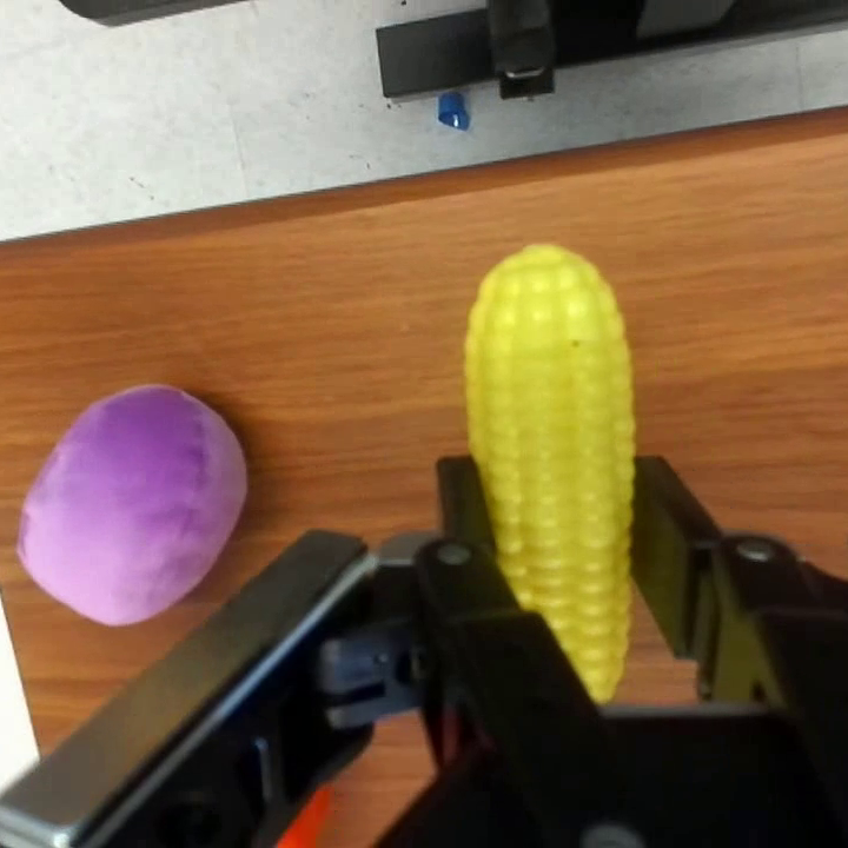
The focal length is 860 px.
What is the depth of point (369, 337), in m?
0.270
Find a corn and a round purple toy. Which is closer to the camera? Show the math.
Corn: pixel (548, 355), depth ≈ 15.5 cm
Round purple toy: pixel (140, 487), depth ≈ 23.1 cm
Compare the depths: 15.5 < 23.1
Closer: corn
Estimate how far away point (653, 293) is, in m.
0.251
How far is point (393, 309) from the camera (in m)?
0.266
